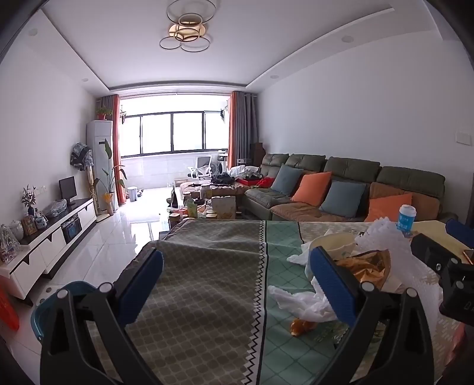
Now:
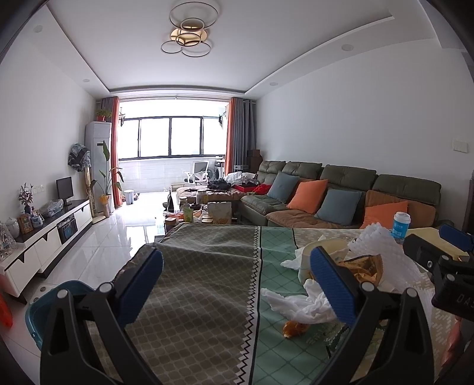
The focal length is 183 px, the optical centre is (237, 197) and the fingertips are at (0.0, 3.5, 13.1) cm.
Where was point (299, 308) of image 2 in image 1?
[308, 306]
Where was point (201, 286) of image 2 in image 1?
[207, 283]
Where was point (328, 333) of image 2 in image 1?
[336, 331]
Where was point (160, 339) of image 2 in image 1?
[165, 339]
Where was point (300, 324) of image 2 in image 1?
[307, 322]
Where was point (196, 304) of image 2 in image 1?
[202, 303]
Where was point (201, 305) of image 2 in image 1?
[207, 303]
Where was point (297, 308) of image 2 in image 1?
[305, 306]
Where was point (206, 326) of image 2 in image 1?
[213, 324]
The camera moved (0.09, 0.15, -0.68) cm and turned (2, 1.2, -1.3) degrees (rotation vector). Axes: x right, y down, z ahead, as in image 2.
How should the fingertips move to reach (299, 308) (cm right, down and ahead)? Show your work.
In image 1: (308, 306)
Lens distortion: too large to triangulate
Depth ≈ 14.9 cm
Right of the camera ≈ 6.1 cm
Down from the camera ≈ 11.0 cm
From the fingertips = (right, down, depth) - fingertips = (6.1, 11.0, 14.9) - (0.0, 3.5, 13.1) = (6.1, 7.5, 1.8) cm
Is that point where the fingertips would close? no
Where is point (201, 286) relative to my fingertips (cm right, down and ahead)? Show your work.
In image 1: (207, 283)
Lens distortion: too large to triangulate
Depth ≈ 24.4 cm
Right of the camera ≈ -5.3 cm
Down from the camera ≈ 13.2 cm
From the fingertips = (right, down, depth) - fingertips = (-5.3, 13.2, 24.4) - (0.0, 3.5, 13.1) = (-5.3, 9.7, 11.3) cm
Is that point where the fingertips would close? no
